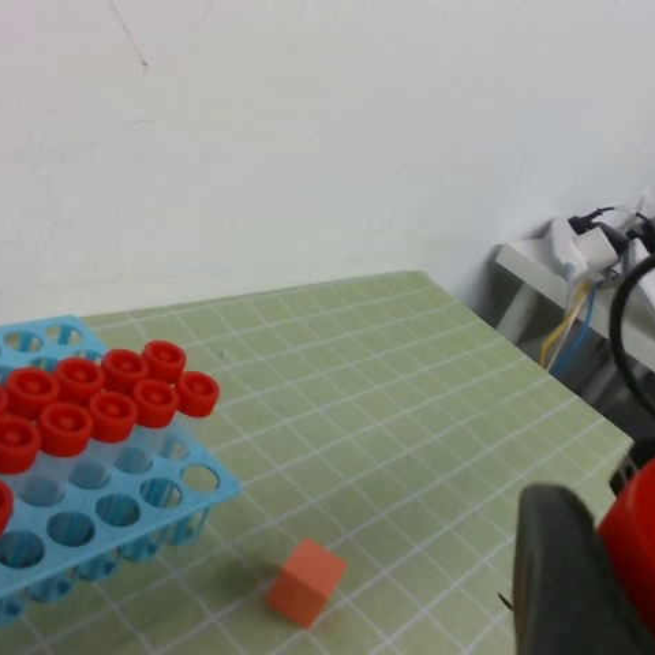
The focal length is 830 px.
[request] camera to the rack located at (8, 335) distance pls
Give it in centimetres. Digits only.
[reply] 57.7
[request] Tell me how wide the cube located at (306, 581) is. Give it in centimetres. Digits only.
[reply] 3.5
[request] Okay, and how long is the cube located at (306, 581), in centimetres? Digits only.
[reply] 4.9
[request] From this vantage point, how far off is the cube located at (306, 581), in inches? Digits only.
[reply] 20.4
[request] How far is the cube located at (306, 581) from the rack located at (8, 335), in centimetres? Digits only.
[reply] 26.6
